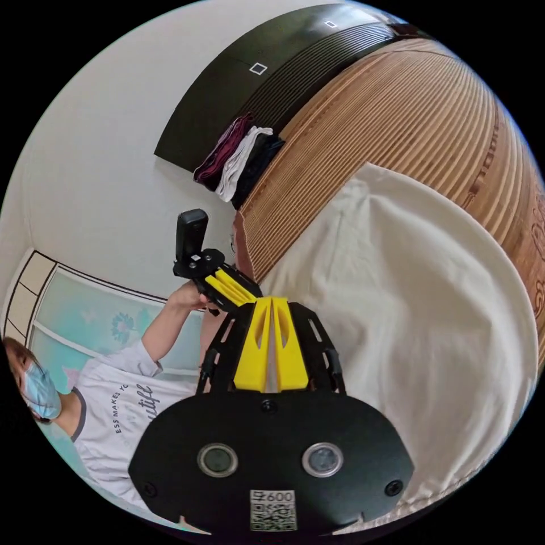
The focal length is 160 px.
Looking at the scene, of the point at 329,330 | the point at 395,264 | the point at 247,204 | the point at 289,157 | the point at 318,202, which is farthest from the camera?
the point at 247,204

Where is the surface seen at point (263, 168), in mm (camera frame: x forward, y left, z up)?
(974, 45, 798)

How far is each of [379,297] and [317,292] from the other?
4.37 inches

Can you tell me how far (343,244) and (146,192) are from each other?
258.0 centimetres

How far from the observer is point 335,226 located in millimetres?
278

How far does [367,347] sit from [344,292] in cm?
8.8

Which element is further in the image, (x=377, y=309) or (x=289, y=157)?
(x=289, y=157)

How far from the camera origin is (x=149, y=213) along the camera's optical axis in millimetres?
1857

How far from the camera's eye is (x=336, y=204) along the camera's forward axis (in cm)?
28.8

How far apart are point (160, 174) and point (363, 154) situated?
7.643 ft

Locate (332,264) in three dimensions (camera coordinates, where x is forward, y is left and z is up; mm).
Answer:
(264, -110, 29)

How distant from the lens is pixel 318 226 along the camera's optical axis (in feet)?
1.031

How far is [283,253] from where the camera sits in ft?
1.663

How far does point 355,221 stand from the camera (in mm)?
242

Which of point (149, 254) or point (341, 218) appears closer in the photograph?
point (341, 218)

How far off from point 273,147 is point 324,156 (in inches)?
26.04

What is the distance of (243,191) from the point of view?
3.492 ft

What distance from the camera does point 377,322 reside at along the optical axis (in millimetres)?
173

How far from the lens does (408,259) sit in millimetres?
154

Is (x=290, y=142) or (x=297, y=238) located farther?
(x=290, y=142)

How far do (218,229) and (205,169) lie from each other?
159.0 cm

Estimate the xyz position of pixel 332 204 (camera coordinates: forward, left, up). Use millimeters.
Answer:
(296, -130, 158)

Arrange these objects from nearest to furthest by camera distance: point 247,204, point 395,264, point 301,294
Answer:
point 395,264, point 301,294, point 247,204
